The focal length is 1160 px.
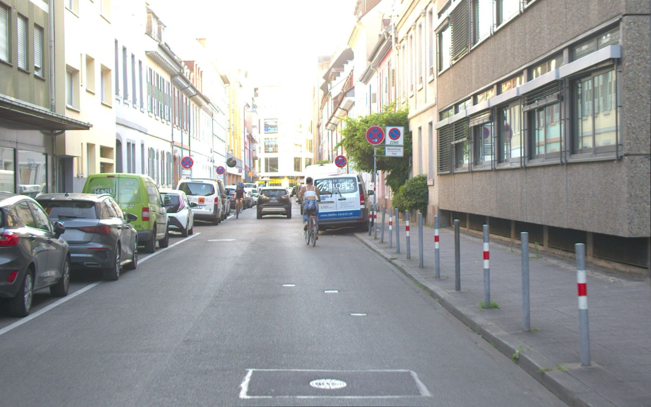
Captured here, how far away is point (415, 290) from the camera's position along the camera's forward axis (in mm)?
17432

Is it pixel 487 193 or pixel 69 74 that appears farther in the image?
pixel 69 74

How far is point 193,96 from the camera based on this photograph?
243 feet

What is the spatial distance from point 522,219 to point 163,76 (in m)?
35.9

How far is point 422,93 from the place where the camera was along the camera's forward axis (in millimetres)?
44846

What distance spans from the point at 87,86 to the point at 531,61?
17.0 meters

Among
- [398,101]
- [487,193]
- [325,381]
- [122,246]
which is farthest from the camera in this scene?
[398,101]

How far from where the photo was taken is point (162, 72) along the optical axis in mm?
57711

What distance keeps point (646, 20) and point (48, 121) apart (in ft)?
53.5

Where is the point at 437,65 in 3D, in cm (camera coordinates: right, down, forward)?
(396, -458, 4015)

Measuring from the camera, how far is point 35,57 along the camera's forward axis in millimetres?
30459

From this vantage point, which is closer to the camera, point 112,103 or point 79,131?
point 79,131

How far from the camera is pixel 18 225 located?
45.3 feet

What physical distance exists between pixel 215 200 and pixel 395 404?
3997 cm

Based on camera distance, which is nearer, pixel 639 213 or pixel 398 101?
pixel 639 213

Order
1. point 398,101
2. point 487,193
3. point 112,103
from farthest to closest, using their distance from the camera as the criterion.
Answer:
point 398,101, point 112,103, point 487,193

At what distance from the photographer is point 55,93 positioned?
106 feet

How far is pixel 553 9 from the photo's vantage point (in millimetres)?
21188

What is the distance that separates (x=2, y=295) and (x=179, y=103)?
174 ft

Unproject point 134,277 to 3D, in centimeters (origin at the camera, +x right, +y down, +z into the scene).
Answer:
(-326, 133, 1998)

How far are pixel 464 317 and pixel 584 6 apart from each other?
7.23 m

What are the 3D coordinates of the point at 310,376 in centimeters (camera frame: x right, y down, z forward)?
(-10, 147, 968)

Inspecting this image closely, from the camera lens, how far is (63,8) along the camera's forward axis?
3315 cm
